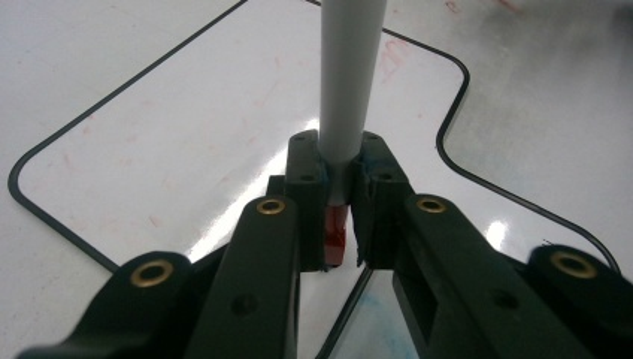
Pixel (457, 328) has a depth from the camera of 52 millimeters.
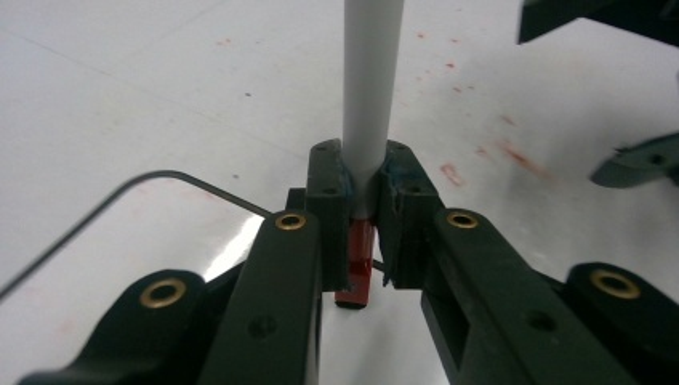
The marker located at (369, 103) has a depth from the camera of 78 millimeters.
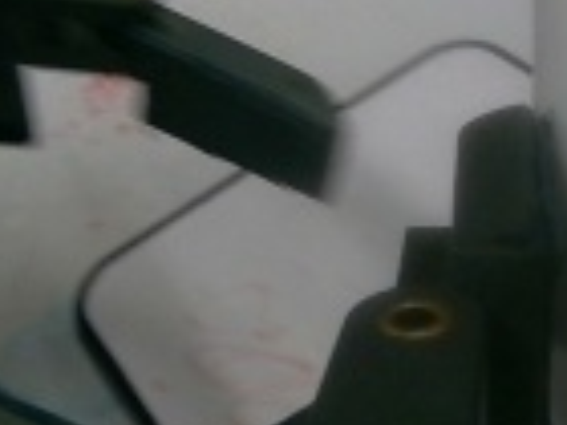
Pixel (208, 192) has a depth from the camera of 286 millimeters.
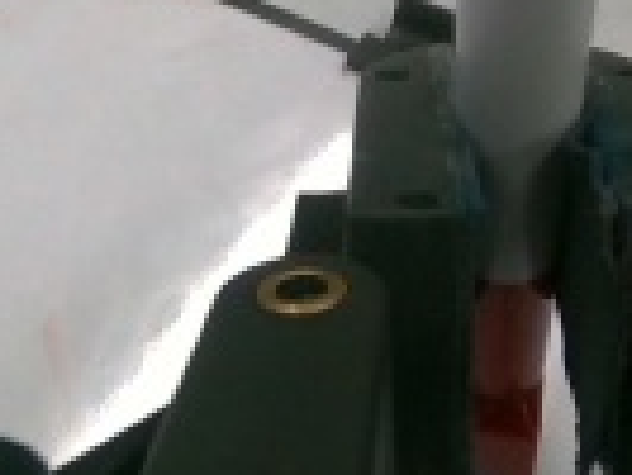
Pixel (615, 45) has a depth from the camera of 179 millimeters.
